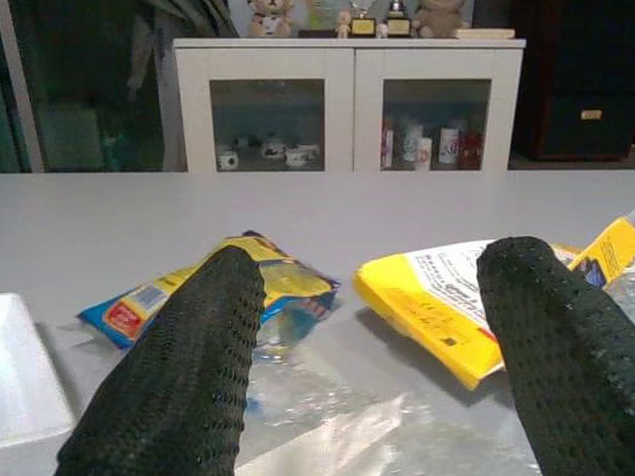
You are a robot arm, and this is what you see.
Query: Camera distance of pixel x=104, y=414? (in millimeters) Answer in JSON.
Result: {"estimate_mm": 61}
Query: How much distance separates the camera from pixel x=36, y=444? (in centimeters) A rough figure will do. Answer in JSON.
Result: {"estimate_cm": 20}
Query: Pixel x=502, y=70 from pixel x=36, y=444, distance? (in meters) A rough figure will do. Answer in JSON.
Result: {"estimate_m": 1.09}
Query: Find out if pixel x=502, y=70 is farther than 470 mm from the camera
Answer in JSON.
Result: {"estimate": true}
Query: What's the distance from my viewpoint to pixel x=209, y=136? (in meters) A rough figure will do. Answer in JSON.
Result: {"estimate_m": 1.08}
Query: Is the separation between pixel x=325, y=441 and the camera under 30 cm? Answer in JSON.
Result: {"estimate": true}
